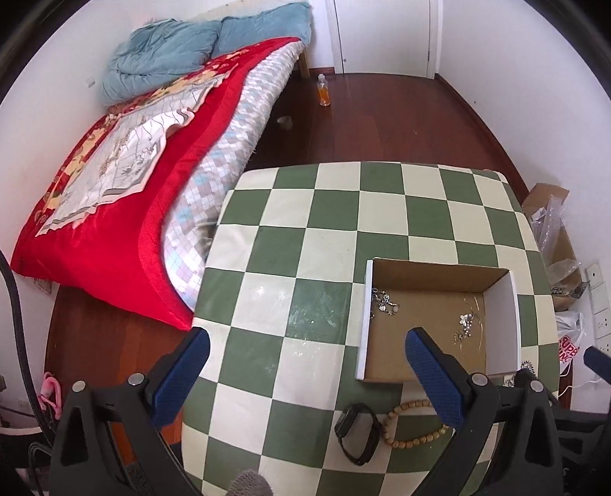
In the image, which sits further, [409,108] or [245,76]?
[409,108]

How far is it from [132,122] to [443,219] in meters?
1.299

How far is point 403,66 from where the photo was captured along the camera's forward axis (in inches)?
60.54

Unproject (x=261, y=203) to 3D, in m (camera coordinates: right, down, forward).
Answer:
(-0.074, -0.075, 0.392)

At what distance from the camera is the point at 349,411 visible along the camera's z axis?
0.203 metres

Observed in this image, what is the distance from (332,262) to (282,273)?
0.069m

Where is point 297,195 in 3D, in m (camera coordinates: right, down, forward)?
(-0.013, -0.088, 0.389)

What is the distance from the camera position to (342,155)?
1081mm

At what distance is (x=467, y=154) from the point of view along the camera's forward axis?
1006 mm

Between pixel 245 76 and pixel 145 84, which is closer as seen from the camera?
pixel 245 76

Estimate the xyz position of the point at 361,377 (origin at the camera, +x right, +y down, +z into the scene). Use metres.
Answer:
(0.048, 0.110, 0.178)

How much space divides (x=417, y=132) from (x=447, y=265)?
1.239 metres

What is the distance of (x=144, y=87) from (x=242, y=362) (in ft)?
6.027

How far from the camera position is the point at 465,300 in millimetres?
257

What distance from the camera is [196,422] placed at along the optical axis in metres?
0.227

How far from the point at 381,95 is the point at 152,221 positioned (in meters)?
1.696

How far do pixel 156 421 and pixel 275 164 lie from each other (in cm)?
117.1

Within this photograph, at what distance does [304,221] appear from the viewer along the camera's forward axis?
1.176ft

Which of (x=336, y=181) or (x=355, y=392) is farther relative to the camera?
(x=336, y=181)

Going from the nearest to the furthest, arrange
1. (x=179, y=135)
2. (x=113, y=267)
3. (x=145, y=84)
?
(x=113, y=267) < (x=179, y=135) < (x=145, y=84)

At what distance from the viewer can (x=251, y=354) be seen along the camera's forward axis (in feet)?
0.885

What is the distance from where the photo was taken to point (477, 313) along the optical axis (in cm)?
24.4

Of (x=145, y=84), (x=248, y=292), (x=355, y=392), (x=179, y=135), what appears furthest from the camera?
(x=145, y=84)
